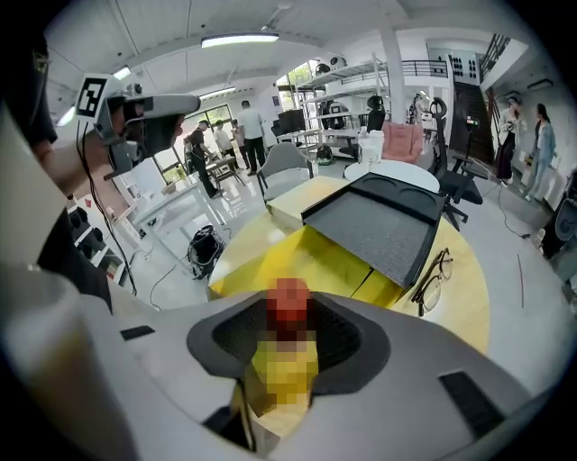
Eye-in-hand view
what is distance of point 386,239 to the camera Around 18.7 cm.
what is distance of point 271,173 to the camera Around 135.1 cm.
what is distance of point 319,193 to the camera Around 37.1 cm.
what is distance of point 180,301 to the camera Around 114.4 cm.
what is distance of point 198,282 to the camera Around 128.6 cm.
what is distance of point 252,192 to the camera Around 264.0 cm.
